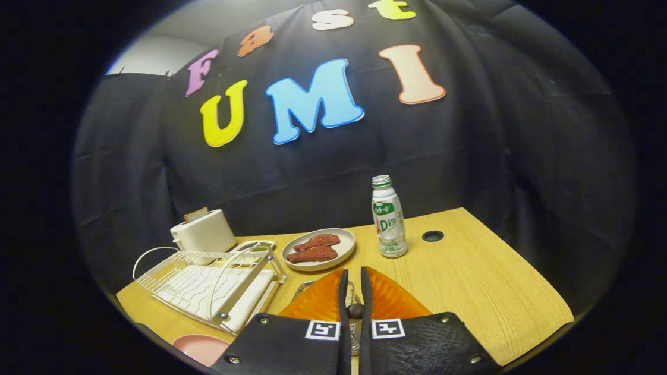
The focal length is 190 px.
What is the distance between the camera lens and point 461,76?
17.97 inches

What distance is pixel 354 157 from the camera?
610 millimetres

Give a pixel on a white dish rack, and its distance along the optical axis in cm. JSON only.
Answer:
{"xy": [208, 283], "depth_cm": 36.8}

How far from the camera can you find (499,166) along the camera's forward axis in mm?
485

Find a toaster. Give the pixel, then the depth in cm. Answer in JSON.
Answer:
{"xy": [203, 230], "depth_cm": 52.6}

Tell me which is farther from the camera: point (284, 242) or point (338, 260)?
point (284, 242)

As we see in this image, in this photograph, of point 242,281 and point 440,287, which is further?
point 242,281

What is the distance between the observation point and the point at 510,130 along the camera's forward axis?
0.415 meters

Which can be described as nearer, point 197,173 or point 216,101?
point 216,101

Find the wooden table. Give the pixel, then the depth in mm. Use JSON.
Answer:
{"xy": [493, 292], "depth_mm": 168}

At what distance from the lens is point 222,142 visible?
28.61 inches

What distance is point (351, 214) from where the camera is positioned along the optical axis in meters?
0.646

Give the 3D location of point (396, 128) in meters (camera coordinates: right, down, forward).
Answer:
(0.192, -0.214, 0.557)

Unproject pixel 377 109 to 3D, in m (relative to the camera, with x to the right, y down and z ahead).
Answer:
(0.134, -0.285, 0.561)

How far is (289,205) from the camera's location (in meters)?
0.701

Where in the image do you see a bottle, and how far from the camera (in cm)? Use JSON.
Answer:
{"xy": [388, 217], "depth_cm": 35.5}

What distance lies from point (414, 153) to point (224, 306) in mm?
633

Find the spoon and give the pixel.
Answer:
(355, 311)

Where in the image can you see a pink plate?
(199, 346)

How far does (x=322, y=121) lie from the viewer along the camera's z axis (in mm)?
615

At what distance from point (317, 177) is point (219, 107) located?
61.1 centimetres

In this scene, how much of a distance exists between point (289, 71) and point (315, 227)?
2.270ft

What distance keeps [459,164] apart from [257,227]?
0.804m
